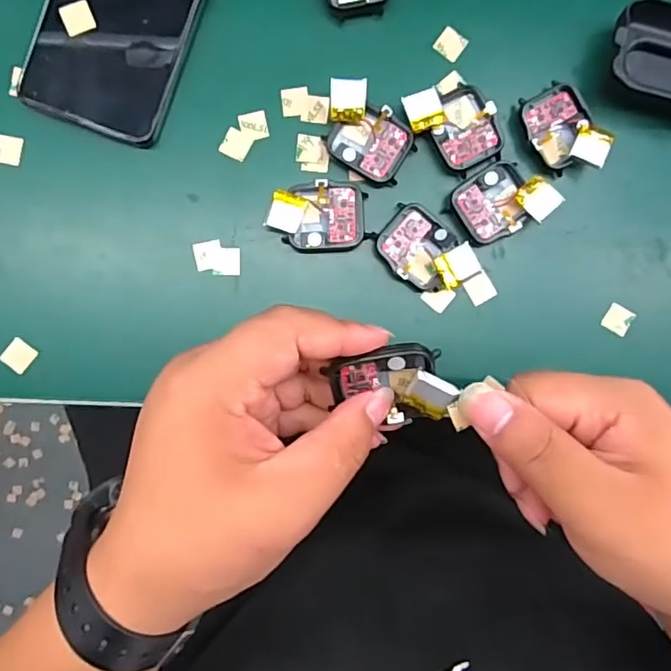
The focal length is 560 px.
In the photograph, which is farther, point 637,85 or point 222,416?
point 637,85

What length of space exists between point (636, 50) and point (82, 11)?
0.312m

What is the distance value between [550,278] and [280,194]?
163mm

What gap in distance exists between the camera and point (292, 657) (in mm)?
269

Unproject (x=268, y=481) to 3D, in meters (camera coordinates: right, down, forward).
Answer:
(-0.024, 0.051, 0.203)

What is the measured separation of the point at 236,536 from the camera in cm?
20.0

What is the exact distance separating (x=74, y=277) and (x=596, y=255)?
0.303m

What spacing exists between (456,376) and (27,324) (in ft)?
0.811

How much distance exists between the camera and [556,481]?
205 millimetres

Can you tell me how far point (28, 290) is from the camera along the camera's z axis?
31.9 cm

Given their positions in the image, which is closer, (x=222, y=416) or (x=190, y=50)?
(x=222, y=416)

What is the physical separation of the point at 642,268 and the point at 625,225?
0.090ft

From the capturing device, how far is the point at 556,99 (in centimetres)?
31.5

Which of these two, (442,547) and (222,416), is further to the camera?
(442,547)

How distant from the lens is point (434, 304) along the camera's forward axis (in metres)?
0.326

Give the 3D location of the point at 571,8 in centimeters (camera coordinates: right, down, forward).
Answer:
(14.1, -19.5, 32.3)

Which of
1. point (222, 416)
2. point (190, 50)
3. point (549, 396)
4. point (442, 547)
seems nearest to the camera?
point (222, 416)

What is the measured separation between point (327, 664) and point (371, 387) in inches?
5.26

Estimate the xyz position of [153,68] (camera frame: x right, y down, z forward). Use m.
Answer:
(-0.100, -0.148, 0.303)

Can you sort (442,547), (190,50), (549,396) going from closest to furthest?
(549,396) < (190,50) < (442,547)

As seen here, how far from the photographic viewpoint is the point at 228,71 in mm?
314

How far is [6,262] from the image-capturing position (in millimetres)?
318

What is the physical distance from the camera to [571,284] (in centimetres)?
32.7
